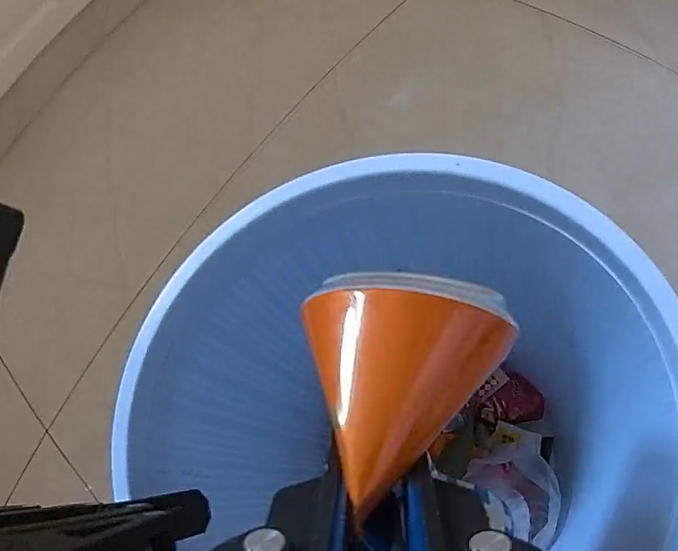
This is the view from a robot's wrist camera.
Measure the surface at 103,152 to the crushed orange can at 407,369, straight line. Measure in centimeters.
70.7
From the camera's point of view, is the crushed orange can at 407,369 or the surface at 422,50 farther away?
surface at 422,50
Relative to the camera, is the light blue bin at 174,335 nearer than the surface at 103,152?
yes
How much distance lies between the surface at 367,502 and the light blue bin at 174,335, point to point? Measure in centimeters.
16.2
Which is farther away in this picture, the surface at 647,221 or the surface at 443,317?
surface at 647,221
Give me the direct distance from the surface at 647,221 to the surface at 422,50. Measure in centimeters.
33.8
